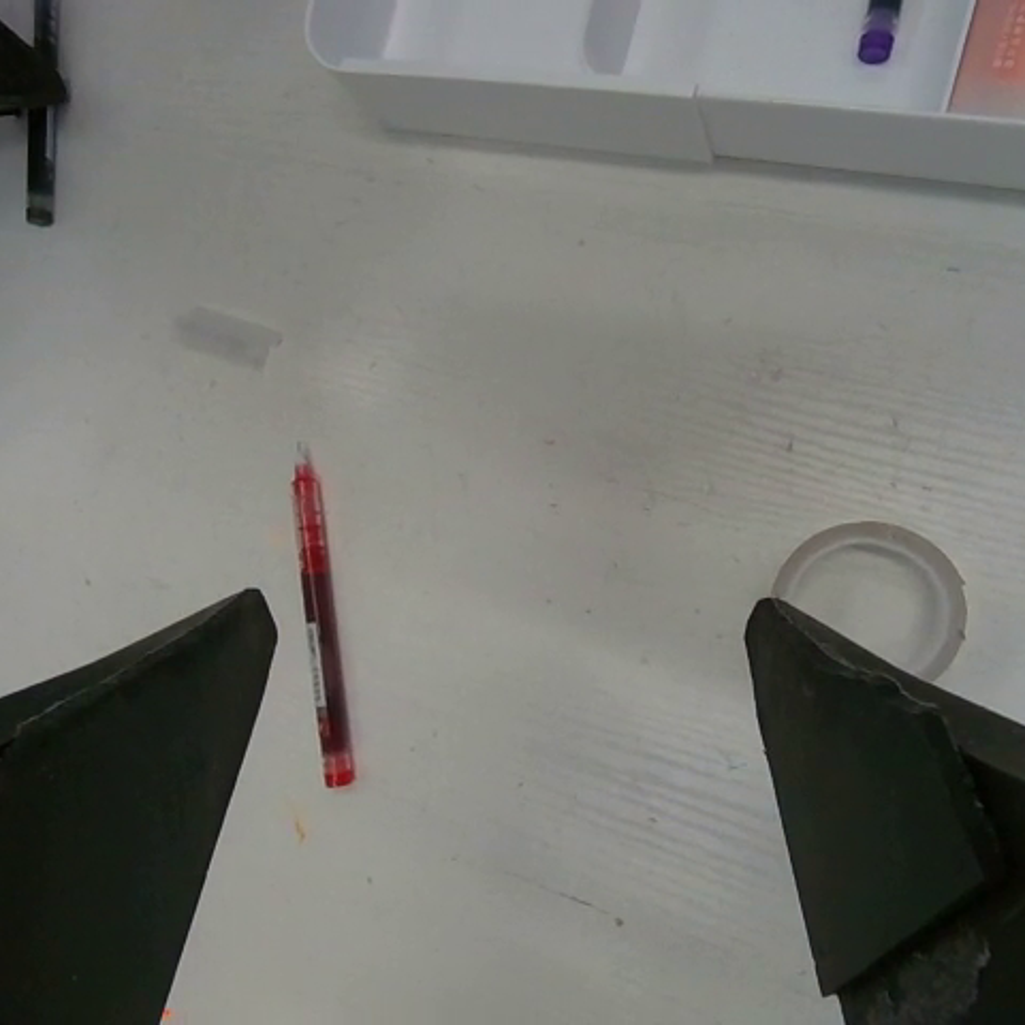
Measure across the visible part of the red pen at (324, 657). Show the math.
Real size ~ 12.4 cm
Opposite edges: (300, 447), (340, 786)
Size in the image = sqrt((340 - 300)**2 + (786 - 447)**2) = 341 px
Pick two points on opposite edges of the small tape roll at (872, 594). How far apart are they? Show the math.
Real size ~ 5.1 cm
Opposite edges: (803, 542), (964, 631)
Size in the image = sqrt((964 - 803)**2 + (631 - 542)**2) = 184 px
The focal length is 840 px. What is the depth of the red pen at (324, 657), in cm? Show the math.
Distance from the camera = focal length * real size / size in the image = 840 * 12.4 / 341 = 30.5 cm
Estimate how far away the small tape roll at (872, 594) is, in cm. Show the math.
Distance from the camera = focal length * real size / size in the image = 840 * 5.1 / 184 = 23.3 cm
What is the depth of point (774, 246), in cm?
25.9
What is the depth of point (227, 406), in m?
0.324
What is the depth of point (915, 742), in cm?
8.7
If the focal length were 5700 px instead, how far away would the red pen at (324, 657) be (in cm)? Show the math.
Distance from the camera = focal length * real size / size in the image = 5700 * 12.4 / 341 = 207.3 cm
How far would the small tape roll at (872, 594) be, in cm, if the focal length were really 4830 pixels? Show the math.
Distance from the camera = focal length * real size / size in the image = 4830 * 5.1 / 184 = 133.9 cm
